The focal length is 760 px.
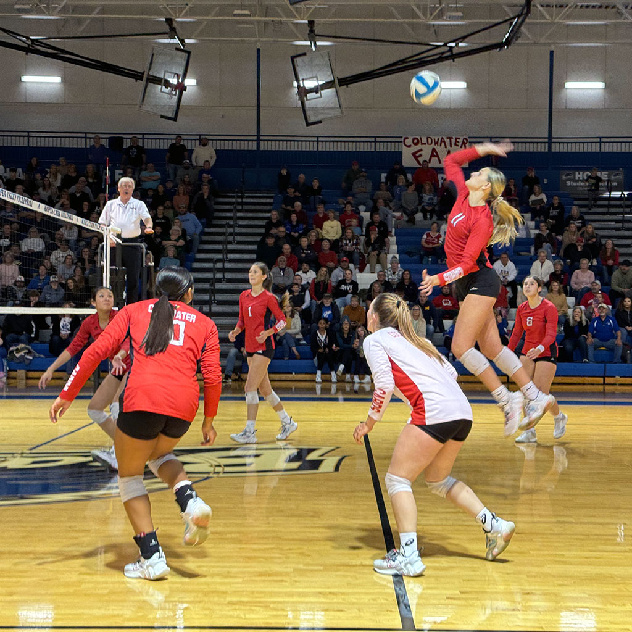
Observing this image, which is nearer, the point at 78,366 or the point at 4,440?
the point at 78,366

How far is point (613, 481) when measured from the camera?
21.9ft

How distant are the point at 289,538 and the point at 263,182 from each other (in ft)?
62.2

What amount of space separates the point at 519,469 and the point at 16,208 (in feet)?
52.4

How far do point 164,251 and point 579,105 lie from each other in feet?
47.5

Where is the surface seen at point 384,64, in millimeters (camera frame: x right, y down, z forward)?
(2133, -7795, 23641)

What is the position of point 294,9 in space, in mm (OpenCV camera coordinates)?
(-503, -7232, 18000)

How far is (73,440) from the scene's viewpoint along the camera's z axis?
846 centimetres

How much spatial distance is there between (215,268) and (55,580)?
1478 centimetres

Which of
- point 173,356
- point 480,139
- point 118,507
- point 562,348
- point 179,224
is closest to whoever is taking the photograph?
point 173,356

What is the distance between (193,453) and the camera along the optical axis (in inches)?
303

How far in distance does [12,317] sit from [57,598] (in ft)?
39.1

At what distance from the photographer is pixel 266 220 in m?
21.4

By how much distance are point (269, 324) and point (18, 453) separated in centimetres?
309

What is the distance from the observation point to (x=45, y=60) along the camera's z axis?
2366 cm

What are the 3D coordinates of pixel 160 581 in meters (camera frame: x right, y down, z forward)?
(-0.83, 1.43, 4.10)

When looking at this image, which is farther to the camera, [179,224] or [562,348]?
[179,224]

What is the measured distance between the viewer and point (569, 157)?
2366cm

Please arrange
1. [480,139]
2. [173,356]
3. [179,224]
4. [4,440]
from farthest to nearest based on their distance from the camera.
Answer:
[480,139]
[179,224]
[4,440]
[173,356]

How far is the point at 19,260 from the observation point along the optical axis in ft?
53.1

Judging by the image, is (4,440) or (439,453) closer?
(439,453)

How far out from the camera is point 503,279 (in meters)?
16.6

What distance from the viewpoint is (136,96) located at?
23969mm
